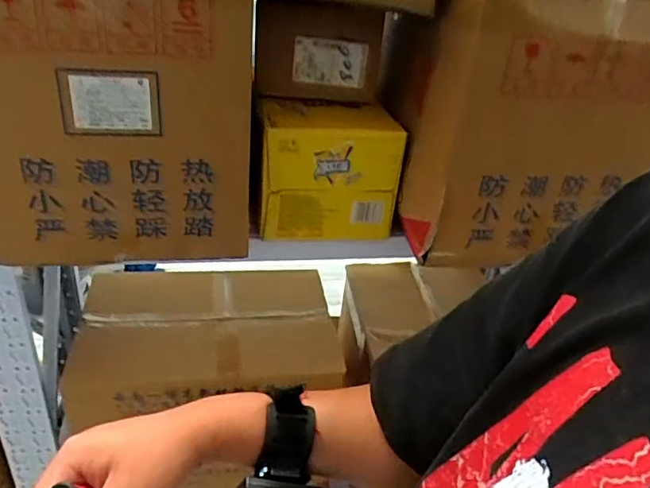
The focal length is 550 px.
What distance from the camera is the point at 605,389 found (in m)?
0.224

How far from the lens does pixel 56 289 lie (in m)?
1.384

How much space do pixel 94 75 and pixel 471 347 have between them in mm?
614

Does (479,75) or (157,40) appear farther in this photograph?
(479,75)

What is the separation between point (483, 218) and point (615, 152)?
0.246 meters

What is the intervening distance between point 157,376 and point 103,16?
68.9cm

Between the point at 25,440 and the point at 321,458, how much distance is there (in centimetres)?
100.1

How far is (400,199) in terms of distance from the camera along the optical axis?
963 mm

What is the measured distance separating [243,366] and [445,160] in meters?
0.573

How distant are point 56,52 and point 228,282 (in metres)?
0.863

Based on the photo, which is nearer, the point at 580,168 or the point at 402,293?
the point at 580,168

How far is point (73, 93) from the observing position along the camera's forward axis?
0.716 m

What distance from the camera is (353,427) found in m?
0.414

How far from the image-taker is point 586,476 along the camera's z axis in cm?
20.9

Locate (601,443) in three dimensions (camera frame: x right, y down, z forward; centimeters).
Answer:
(10.8, 7.8, 21.3)

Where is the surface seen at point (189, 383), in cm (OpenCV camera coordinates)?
(-27.7, 28.5, 111.6)

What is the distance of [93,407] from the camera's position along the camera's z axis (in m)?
1.093

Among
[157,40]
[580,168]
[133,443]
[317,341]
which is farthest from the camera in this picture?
[317,341]

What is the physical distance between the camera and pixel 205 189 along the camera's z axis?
0.838 metres

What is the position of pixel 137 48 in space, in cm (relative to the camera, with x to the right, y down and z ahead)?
(-24.2, -25.2, 70.6)

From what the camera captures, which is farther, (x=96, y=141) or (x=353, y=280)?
(x=353, y=280)

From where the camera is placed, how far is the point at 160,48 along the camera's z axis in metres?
0.727

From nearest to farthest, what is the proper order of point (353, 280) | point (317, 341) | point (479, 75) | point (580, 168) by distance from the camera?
point (479, 75) → point (580, 168) → point (317, 341) → point (353, 280)
